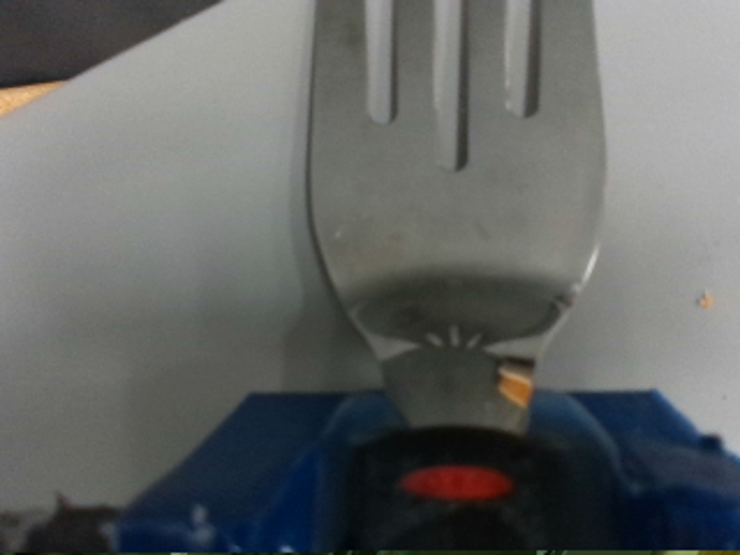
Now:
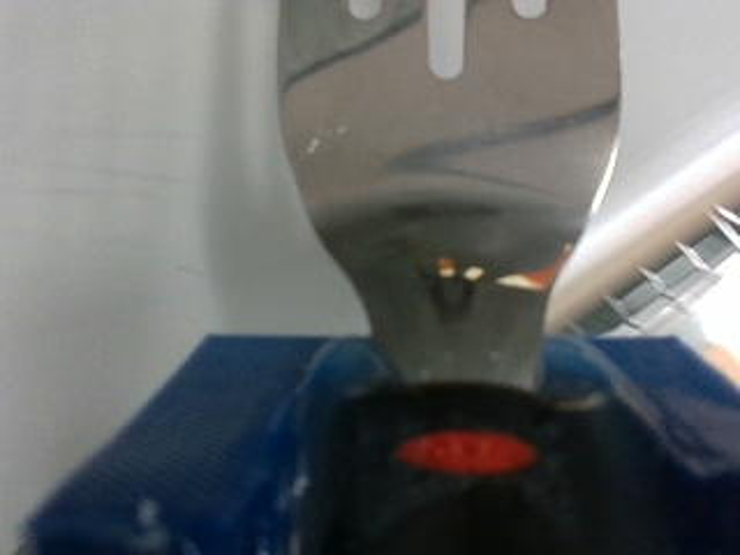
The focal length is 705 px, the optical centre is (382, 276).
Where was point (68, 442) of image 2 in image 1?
out of view
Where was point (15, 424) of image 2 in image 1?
out of view
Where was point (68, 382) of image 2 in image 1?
out of view
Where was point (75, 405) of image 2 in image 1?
out of view
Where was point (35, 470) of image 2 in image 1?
out of view
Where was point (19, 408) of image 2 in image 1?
out of view
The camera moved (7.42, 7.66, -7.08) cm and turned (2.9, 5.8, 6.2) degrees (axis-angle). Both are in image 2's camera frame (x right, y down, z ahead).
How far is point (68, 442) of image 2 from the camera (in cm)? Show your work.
Same point in image 1: out of view, so can't triangulate
Estimated depth: about 14.3 cm
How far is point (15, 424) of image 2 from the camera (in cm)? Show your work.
Same point in image 1: out of view, so can't triangulate
Estimated depth: about 14.4 cm
